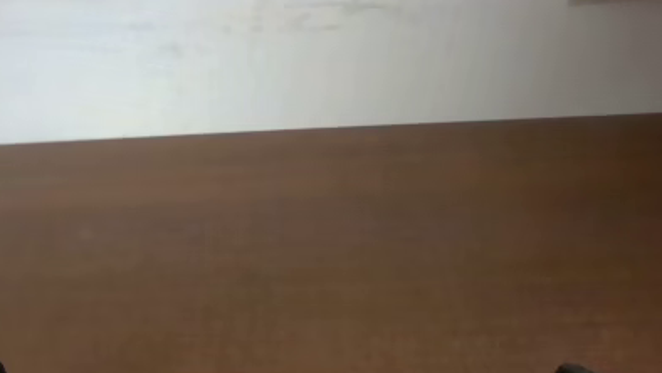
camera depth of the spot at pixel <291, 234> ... 18 inches
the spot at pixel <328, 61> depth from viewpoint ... 24 inches
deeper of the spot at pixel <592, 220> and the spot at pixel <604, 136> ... the spot at pixel <604, 136>
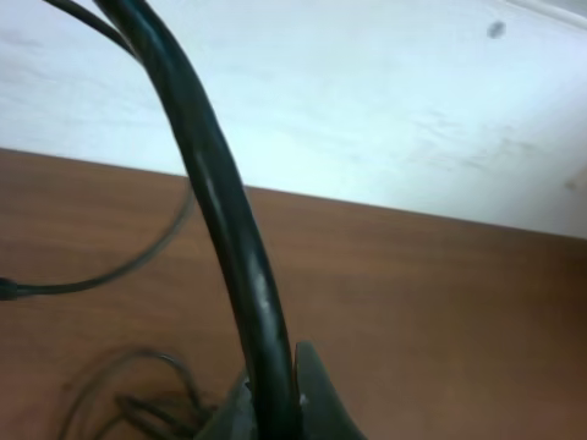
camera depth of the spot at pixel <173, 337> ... 18 inches
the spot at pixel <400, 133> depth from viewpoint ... 24 inches
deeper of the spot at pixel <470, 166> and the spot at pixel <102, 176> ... the spot at pixel <470, 166>
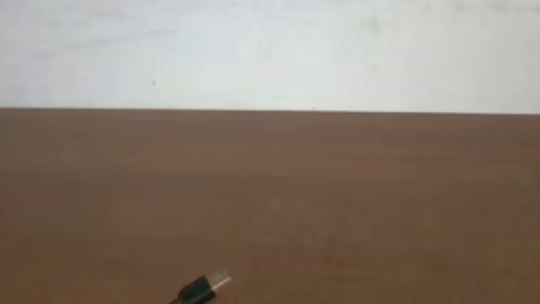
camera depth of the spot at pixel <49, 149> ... 25 inches
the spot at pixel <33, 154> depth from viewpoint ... 25 inches
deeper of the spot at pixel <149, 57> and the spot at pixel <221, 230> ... the spot at pixel <149, 57>
